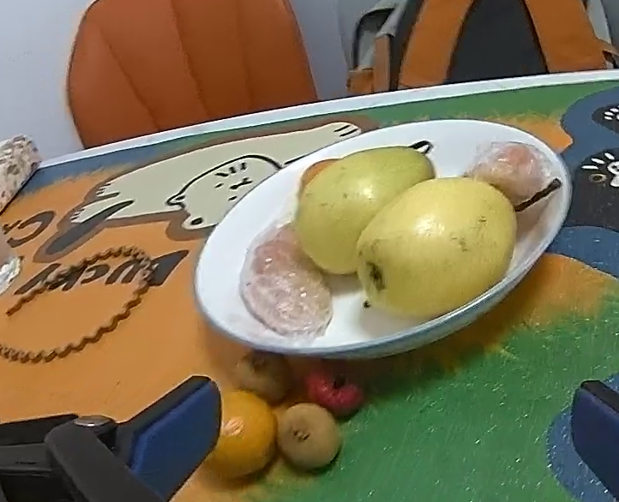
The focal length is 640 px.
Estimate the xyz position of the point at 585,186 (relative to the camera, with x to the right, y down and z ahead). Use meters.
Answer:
(0.164, -0.038, 0.355)

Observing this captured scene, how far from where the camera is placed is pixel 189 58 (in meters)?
1.200

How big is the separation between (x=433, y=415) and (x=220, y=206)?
0.291 m

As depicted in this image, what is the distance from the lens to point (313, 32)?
3.932 ft

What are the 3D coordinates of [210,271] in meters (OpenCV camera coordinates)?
(-0.055, 0.011, 0.353)

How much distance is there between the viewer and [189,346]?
1.206 feet

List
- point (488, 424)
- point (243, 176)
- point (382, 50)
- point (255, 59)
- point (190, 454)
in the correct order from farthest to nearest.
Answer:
1. point (255, 59)
2. point (382, 50)
3. point (243, 176)
4. point (488, 424)
5. point (190, 454)

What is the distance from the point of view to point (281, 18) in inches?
42.78

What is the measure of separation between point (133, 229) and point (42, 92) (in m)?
0.746

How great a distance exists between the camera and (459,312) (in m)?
0.250

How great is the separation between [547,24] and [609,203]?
0.439 metres

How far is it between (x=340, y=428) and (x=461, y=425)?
0.179 ft

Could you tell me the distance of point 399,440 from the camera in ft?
0.847

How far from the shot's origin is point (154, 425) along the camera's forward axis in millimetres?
109

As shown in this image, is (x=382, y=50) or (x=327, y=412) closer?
(x=327, y=412)

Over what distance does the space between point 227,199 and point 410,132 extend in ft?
0.569

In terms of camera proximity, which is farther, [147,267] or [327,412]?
[147,267]

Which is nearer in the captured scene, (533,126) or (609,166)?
(609,166)

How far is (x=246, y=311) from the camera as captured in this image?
1.078 feet

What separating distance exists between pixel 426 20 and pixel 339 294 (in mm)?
553

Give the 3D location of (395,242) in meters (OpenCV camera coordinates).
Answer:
(0.037, -0.004, 0.271)

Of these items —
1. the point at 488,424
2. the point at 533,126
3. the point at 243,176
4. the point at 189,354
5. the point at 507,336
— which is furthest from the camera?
the point at 243,176

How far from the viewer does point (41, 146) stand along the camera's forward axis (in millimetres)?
1124
